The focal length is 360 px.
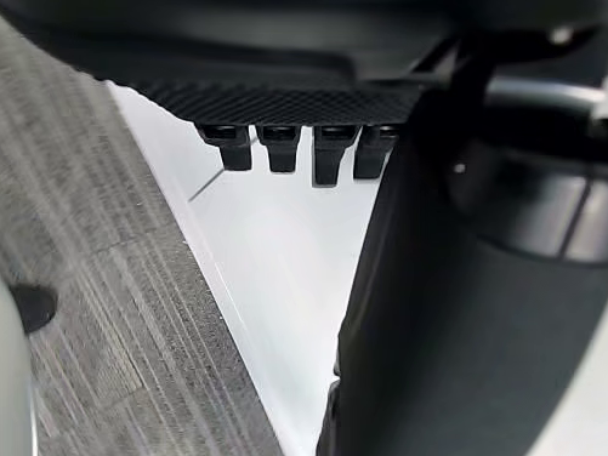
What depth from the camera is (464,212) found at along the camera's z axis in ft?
0.132

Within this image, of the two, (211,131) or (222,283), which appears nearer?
(211,131)

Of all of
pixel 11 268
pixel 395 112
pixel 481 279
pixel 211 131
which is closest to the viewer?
pixel 481 279

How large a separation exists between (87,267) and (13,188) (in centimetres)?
15.0

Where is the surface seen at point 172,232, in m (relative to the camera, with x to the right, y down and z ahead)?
(-0.217, 0.006, 0.600)

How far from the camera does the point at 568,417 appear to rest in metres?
0.161

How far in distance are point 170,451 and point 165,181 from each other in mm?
420

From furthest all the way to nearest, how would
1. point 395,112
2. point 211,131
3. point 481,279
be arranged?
point 211,131 > point 395,112 > point 481,279

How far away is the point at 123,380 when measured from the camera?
0.542m

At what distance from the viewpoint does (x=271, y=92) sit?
69mm

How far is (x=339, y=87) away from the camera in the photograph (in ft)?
0.194

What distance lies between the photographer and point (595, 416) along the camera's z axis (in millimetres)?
151

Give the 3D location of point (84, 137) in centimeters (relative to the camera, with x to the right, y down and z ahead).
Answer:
(-34.0, -14.1, 56.1)

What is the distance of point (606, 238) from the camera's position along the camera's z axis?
0.039 metres

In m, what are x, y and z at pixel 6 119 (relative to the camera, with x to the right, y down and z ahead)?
(-0.431, -0.158, 0.521)

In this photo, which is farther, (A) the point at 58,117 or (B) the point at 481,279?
(A) the point at 58,117

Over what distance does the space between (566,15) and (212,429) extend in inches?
26.52

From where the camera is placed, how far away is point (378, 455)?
2.26 inches

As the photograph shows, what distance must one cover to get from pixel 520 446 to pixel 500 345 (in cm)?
2.2

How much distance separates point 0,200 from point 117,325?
240 mm

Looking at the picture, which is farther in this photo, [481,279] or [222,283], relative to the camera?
[222,283]

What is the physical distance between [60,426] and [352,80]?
0.642 meters

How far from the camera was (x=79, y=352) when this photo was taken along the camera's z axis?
52.3 centimetres
